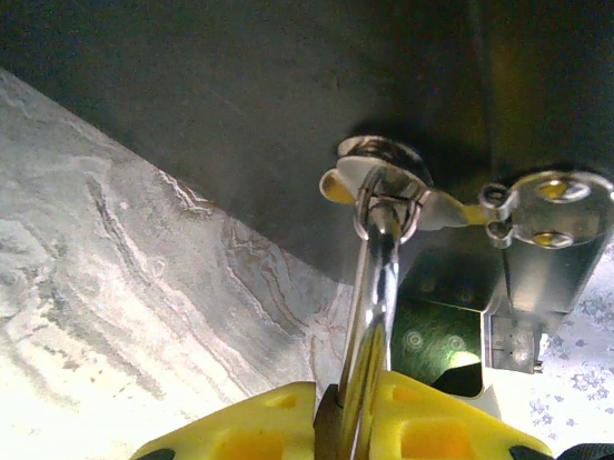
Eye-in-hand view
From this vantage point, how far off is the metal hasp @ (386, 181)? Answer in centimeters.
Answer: Around 7.3 cm.
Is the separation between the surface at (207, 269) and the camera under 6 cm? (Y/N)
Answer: N.
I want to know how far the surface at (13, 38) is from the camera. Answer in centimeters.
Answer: Around 6.5 cm.
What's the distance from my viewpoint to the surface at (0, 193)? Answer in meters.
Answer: Around 0.071 m.
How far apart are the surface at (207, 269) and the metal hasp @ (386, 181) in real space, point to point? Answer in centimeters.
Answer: Around 6.0 cm.
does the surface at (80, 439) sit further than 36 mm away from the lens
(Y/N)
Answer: Y.
